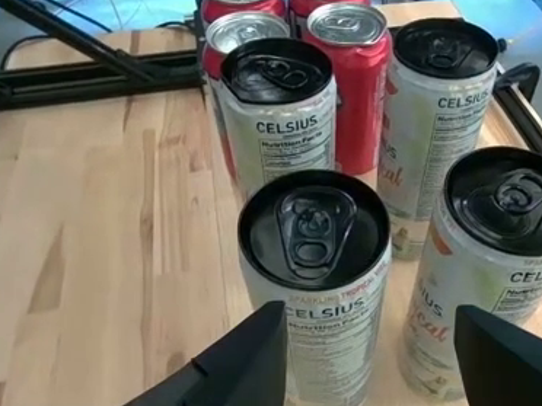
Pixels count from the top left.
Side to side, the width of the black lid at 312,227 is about 0.053 meters.
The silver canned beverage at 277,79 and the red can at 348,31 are 0.112 meters apart.
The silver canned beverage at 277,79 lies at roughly 0.223 meters from the camera.
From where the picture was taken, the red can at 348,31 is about 0.310 meters away.
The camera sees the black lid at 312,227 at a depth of 0.169 meters.
